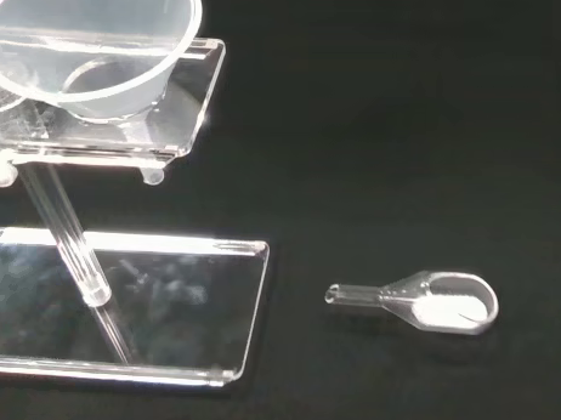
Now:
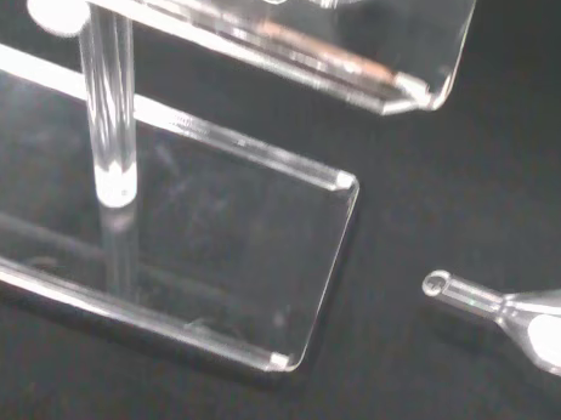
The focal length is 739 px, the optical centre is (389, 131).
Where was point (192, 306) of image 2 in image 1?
[162, 356]
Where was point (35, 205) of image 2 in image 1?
[46, 321]
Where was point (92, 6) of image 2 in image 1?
[20, 166]
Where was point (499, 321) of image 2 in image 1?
[383, 305]
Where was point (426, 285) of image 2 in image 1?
[326, 297]
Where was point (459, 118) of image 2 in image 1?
[340, 179]
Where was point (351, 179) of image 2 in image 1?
[263, 244]
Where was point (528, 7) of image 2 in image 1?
[382, 86]
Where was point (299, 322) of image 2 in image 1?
[239, 347]
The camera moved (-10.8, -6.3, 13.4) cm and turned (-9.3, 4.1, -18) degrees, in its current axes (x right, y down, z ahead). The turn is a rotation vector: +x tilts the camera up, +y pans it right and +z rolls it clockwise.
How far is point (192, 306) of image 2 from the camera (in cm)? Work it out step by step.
In image 1: (162, 356)
Lens distortion: small
Corrected for the turn = (162, 356) rotated by (9.3, -4.1, 18) degrees = (70, 148)
Disparity in y = 148 - 306 = -158 px
Pixels from centre = 148 - 131 = 17 px
Depth = (focal length * move down - pixels from centre * move ahead) / disparity = (739 * (-6.3) - 17 * 13.4) / (-158) = (-4655.7 - 227.8) / (-158) = -4883.5 / (-158) = 30.9 cm
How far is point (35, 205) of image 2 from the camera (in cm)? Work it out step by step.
In image 1: (46, 321)
Lens distortion: small
Corrected for the turn = (46, 321) rotated by (9.3, -4.1, 18) degrees = (-38, 79)
Disparity in y = 79 - 205 = -126 px
Pixels from centre = 79 - 131 = -52 px
Depth = (focal length * move down - pixels from centre * move ahead) / disparity = (739 * (-6.3) - (-52) * 13.4) / (-126) = (-4655.7 - (-696.8)) / (-126) = -3958.9 / (-126) = 31.4 cm
